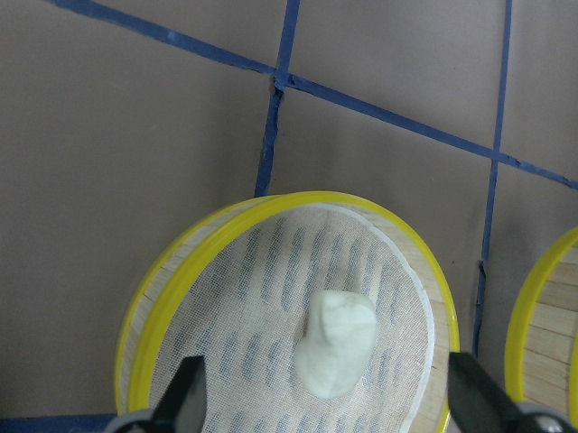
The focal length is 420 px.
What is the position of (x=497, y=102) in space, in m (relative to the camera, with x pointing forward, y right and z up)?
(0.415, 0.204, 0.115)

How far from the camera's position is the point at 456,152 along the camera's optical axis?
387 millimetres

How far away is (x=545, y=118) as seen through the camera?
45.4 centimetres

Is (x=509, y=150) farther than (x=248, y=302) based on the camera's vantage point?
Yes

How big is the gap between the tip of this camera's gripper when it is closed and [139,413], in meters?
0.07

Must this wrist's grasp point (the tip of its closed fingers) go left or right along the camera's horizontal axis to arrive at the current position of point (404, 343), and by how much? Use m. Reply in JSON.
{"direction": "right", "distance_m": 0.068}

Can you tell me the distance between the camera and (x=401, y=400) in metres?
0.30

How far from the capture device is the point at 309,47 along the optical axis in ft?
1.02

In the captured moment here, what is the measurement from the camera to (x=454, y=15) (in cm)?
38.7

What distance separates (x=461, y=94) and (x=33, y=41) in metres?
0.34

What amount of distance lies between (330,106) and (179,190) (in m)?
0.13

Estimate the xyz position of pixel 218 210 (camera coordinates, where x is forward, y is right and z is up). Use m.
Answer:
(0.277, -0.048, 0.005)

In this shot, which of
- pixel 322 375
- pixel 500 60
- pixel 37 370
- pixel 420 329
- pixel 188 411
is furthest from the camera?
pixel 500 60

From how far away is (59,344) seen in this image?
9.23 inches

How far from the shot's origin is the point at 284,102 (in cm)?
30.3

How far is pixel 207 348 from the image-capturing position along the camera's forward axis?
25.0 centimetres

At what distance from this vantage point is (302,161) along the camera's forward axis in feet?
1.02

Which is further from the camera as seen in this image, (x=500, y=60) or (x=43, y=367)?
(x=500, y=60)

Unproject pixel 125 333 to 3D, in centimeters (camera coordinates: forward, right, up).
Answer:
(24.5, -9.7, -6.7)

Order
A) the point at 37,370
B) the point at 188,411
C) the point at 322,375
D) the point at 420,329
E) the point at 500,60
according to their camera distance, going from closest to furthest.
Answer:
the point at 188,411, the point at 37,370, the point at 322,375, the point at 420,329, the point at 500,60

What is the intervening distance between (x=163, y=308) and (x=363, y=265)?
0.15 metres

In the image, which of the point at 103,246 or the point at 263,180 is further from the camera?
the point at 263,180

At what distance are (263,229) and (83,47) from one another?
149 mm

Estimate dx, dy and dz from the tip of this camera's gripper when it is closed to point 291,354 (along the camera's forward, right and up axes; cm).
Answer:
(11.6, -1.3, -3.2)

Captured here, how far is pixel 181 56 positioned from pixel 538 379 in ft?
1.14

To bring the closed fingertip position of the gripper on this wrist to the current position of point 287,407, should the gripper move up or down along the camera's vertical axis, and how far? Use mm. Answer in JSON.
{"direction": "down", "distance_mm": 66}

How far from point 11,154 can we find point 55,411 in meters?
0.14
